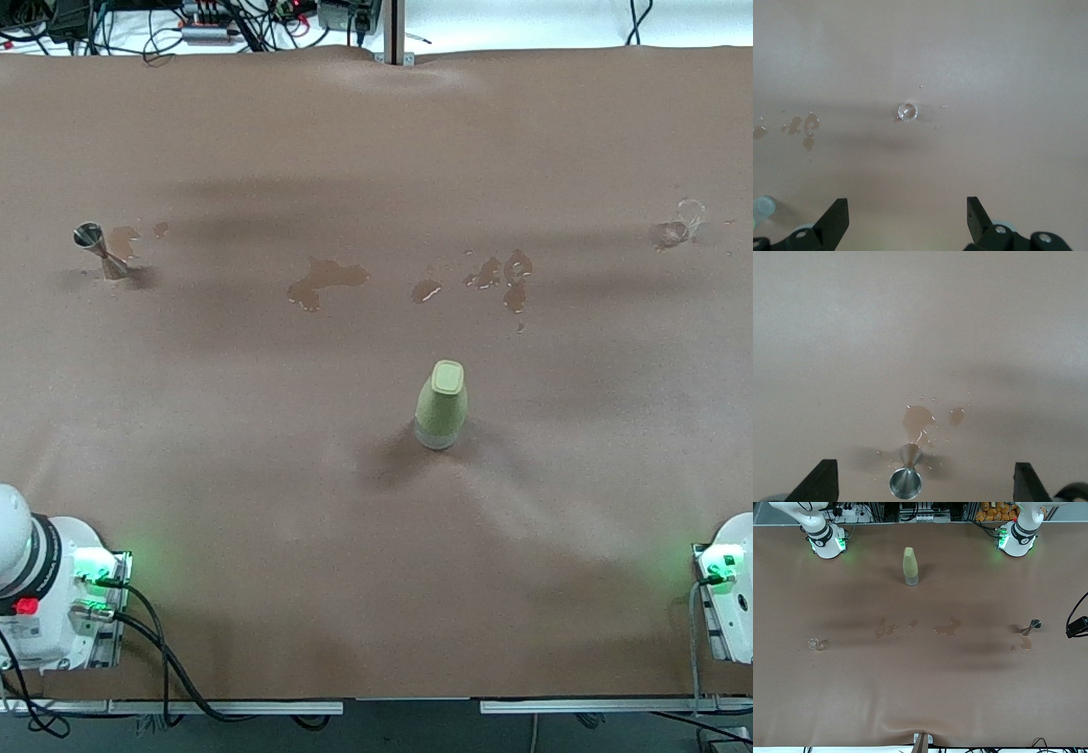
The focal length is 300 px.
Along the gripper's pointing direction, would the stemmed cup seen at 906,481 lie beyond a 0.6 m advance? No
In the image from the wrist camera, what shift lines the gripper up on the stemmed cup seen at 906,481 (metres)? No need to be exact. 0.05 m to the left and 0.14 m down, then it's aligned.
